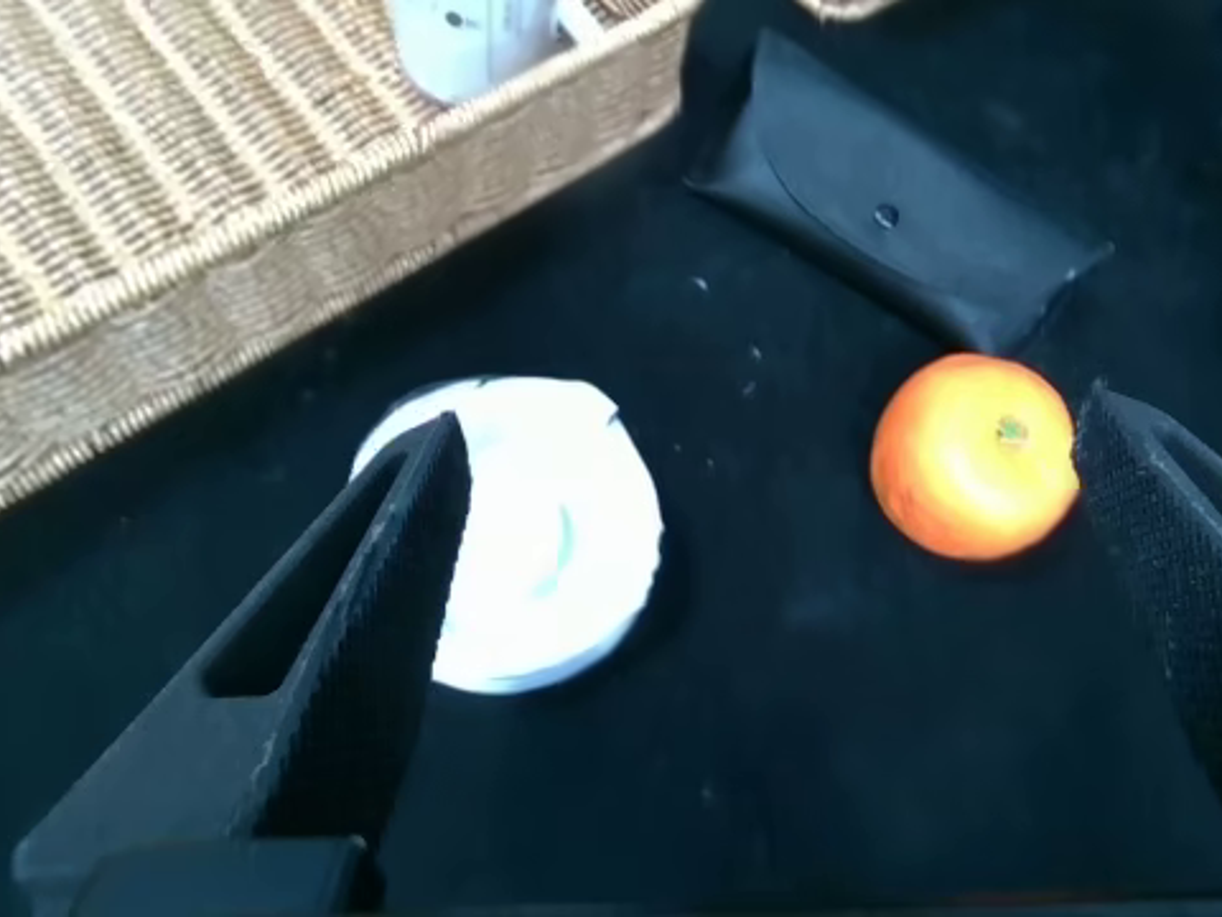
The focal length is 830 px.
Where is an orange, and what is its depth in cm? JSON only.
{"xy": [971, 469], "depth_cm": 28.1}
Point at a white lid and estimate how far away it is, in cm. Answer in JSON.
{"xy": [563, 523], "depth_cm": 26.8}
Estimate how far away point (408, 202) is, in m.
0.288
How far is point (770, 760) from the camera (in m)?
0.280
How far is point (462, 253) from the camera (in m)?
0.326
